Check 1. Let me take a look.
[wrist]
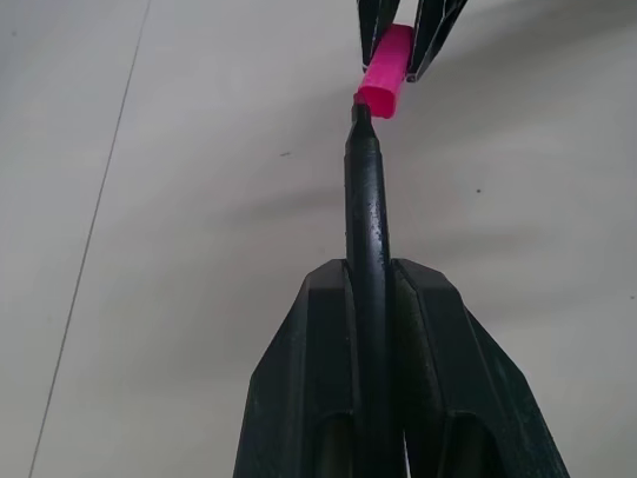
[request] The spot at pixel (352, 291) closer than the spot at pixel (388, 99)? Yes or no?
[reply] Yes.
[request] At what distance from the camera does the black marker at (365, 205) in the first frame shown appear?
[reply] 10.0 cm from the camera.
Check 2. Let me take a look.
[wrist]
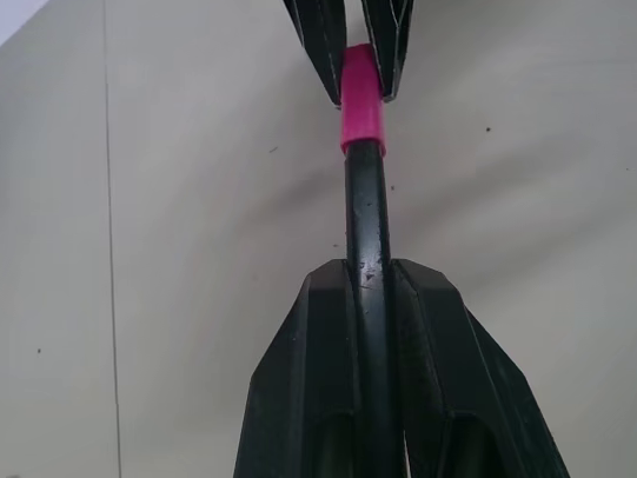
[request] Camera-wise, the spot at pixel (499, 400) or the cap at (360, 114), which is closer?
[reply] Pretty sure it's the spot at pixel (499, 400).
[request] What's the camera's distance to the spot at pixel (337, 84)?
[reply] Estimated at 12.4 cm.
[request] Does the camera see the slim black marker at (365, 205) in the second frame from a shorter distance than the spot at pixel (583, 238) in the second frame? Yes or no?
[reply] Yes.
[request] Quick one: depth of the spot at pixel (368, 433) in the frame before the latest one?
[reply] About 7.4 cm.
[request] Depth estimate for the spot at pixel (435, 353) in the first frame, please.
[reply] Looks like 6.5 cm.
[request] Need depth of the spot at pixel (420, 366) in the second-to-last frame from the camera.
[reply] About 6.7 cm from the camera.
